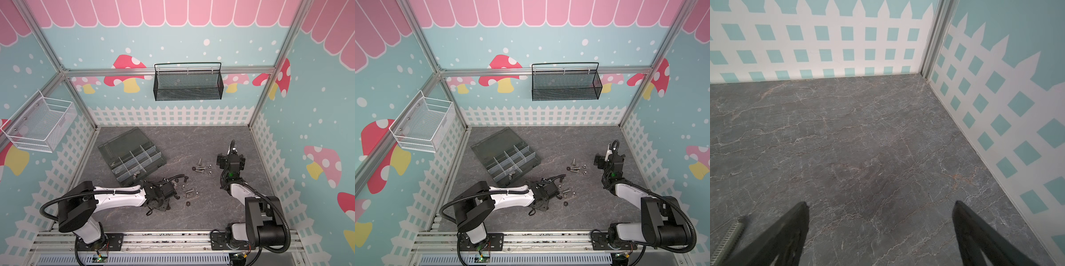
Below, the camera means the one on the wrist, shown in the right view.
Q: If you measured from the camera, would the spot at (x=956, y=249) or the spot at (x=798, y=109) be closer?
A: The spot at (x=956, y=249)
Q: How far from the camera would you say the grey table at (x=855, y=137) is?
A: 11.2 inches
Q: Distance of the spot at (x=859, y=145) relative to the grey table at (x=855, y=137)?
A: 0.7 inches
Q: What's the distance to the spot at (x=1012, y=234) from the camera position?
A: 8.8 inches
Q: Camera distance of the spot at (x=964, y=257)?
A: 3.4 inches
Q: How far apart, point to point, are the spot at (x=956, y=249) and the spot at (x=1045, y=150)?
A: 7.7 inches
